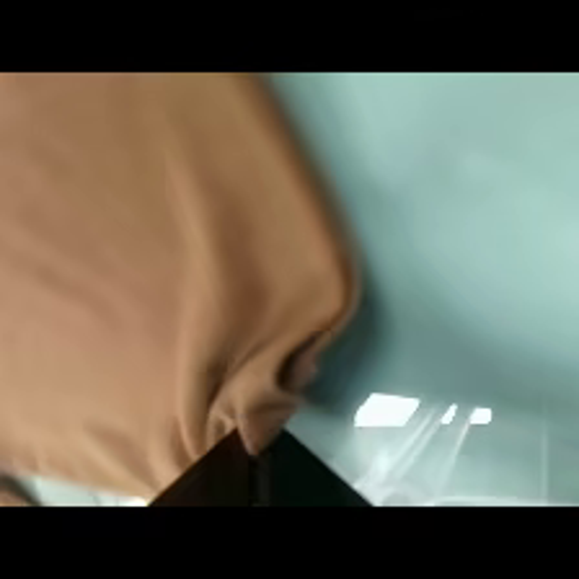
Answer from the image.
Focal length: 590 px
**Question:** What distance is there between pixel (474, 334) and pixel (337, 479) in centimeters? A rough figure will do.
**Answer:** approximately 5 centimeters

**Question:** Quick one: depth of pixel (422, 94) in centimeters? A rough figure will do.
**Answer:** approximately 11 centimeters

**Question:** I'd like the distance from the camera to pixel (337, 479). In centimeters, please. A rough figure will do.
**Answer:** approximately 15 centimeters

**Question:** How far is pixel (422, 94) located from pixel (567, 275) in centimeters? A rough figure will do.
**Answer:** approximately 4 centimeters

**Question:** how much further back is pixel (184, 487) compared to pixel (567, 275)
In centimeters, please. A rough figure will do.
**Answer:** approximately 3 centimeters

